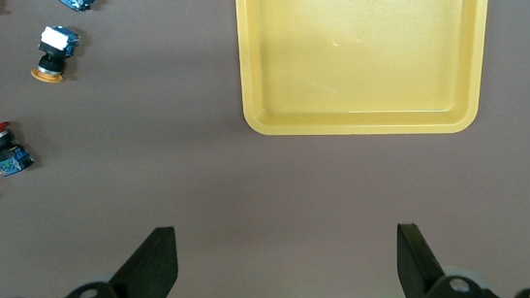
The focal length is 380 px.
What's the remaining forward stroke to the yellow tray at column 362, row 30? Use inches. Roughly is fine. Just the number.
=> 15
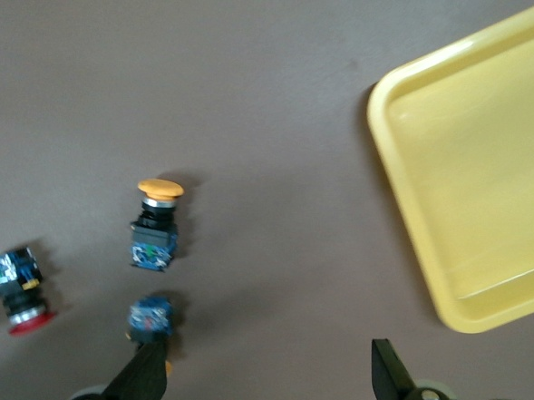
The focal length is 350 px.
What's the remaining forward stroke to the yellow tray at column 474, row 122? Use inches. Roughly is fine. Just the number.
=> 7
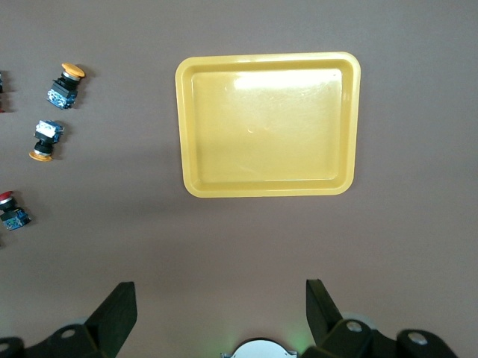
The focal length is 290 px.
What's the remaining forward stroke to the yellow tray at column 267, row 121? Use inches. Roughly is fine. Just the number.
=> 16
